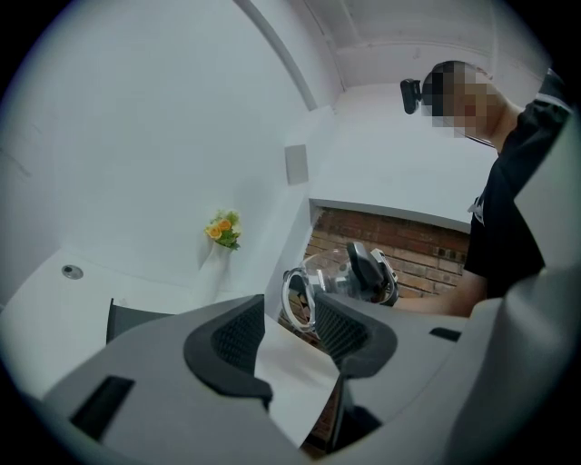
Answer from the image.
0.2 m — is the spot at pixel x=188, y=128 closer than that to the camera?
No

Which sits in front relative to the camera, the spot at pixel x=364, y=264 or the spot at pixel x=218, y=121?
The spot at pixel x=364, y=264

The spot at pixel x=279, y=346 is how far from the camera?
Around 0.364 m

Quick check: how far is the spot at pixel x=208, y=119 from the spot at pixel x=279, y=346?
Around 0.835 m

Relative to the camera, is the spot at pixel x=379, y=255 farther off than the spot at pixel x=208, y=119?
No

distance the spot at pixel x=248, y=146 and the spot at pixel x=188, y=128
Around 0.267 m

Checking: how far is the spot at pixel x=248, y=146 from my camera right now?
Around 0.550 m

